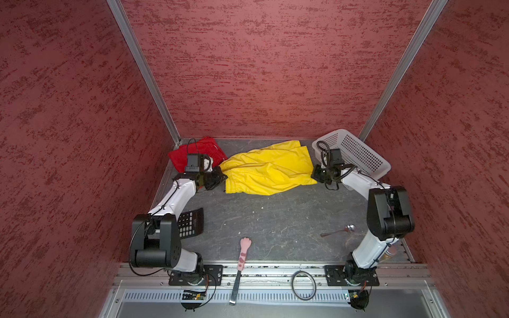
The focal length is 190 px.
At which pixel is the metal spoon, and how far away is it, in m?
(349, 228), 0.854 m
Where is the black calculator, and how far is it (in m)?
(196, 223), 0.860 m
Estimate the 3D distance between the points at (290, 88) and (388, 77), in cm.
48.9
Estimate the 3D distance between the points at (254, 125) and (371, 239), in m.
0.841
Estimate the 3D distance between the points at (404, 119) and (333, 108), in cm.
34.3
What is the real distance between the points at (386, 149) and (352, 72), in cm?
45.0
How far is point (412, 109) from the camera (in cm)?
86.5
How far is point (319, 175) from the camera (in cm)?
88.2
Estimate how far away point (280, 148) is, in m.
1.164
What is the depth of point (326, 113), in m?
1.120
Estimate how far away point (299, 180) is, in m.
0.986
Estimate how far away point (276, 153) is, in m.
1.086
